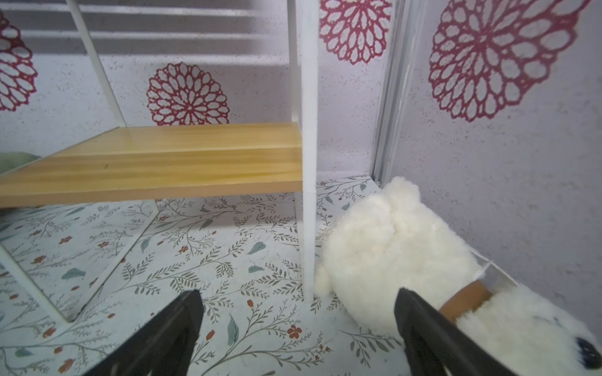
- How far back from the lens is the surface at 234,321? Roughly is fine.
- Roughly 243mm.
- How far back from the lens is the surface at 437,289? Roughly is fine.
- Roughly 185mm.
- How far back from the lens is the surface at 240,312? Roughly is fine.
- Roughly 252mm.
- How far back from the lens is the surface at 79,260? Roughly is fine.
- Roughly 324mm.
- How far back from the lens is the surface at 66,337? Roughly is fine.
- Roughly 231mm.
